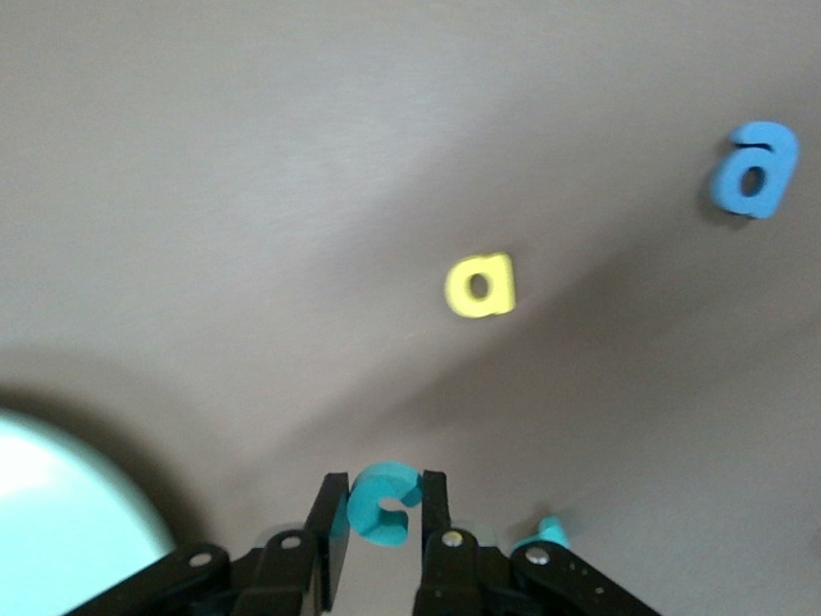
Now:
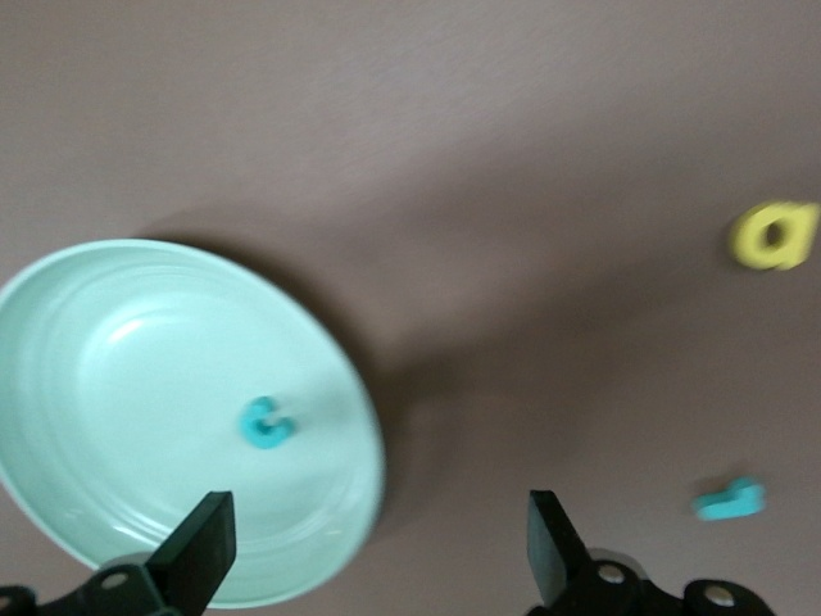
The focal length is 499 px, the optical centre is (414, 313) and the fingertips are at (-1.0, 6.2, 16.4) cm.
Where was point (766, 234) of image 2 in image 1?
[470, 287]
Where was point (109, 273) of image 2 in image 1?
out of view
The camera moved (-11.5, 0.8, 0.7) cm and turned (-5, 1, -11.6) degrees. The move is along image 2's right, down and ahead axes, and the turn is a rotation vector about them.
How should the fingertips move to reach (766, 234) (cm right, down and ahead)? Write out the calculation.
In image 1: (470, 287)
Lens distortion: small
Corrected for the turn = (470, 287) rotated by (5, -1, 11.6) degrees = (470, 254)
Disparity in x = 470 - 766 = -296 px
Pixels from centre = 470 - 414 = 56 px
Depth = (focal length * move right - pixels from centre * move ahead) / disparity = (499 * (-11.5) - 56 * 0.7) / (-296) = (-5738.5 - 39.2) / (-296) = -5777.7 / (-296) = 19.5 cm
Right of the camera = (x - centre x) * depth / focal length = (766 - 414) * 19.5 / 499 = 13.8 cm
Down from the camera = (y - centre y) * depth / focal length = (234 - 313) * 19.5 / 499 = -3.1 cm
Offset = (right, down, depth) - fingertips = (13.8, -3.1, 19.5) - (-1.0, 6.2, 16.4) = (14.8, -9.3, 3.1) cm
Would the fingertips close on that exact spot? no
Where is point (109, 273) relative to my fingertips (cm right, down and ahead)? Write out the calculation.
In image 1: out of view, so can't triangulate
Depth by eye: about 21.9 cm
Right of the camera = (x - centre x) * depth / focal length = (109 - 414) * 21.9 / 499 = -13.4 cm
Down from the camera = (y - centre y) * depth / focal length = (273 - 313) * 21.9 / 499 = -1.8 cm
Offset = (right, down, depth) - fingertips = (-13.4, -1.8, 21.9) - (-1.0, 6.2, 16.4) = (-12.4, -8.0, 5.5) cm
Would the fingertips close on that exact spot? no
